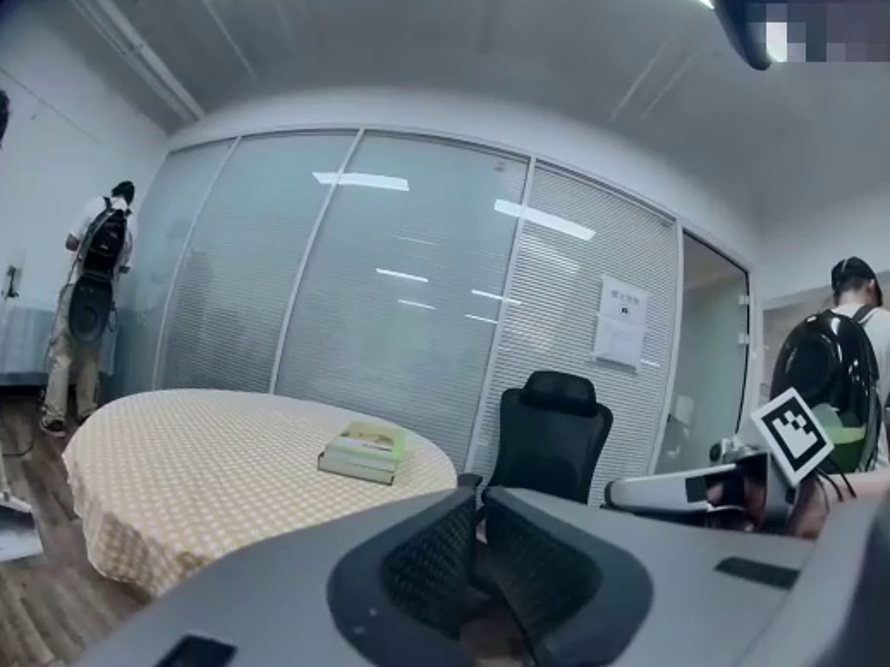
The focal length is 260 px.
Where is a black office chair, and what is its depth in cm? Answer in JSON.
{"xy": [550, 440], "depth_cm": 109.3}
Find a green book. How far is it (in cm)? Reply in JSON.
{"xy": [365, 451], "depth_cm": 51.8}
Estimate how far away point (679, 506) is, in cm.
14.8
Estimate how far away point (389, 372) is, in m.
1.241
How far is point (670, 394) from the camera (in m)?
1.327
